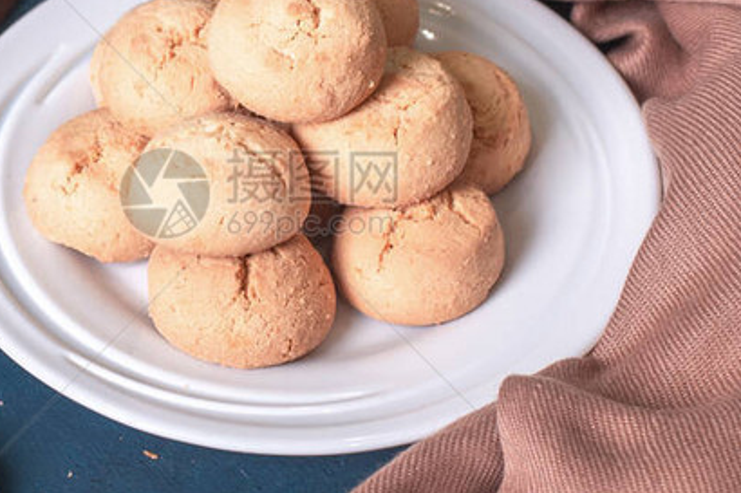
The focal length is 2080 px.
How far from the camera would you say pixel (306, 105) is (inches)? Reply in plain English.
The range from the camera to pixel (306, 105) is 22.4 inches.
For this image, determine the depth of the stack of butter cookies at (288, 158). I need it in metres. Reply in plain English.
The stack of butter cookies at (288, 158) lies at roughly 0.570 metres from the camera.
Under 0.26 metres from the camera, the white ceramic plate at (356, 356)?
nope
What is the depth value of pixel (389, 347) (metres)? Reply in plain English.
Looking through the camera, pixel (389, 347) is about 0.594 metres away.
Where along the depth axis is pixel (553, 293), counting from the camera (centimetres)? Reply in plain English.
Relative to the camera, pixel (553, 293) sits at a depth of 60.1 centimetres.
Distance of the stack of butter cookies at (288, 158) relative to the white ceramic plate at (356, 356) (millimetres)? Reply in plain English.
The white ceramic plate at (356, 356) and the stack of butter cookies at (288, 158) sit about 64 millimetres from each other.
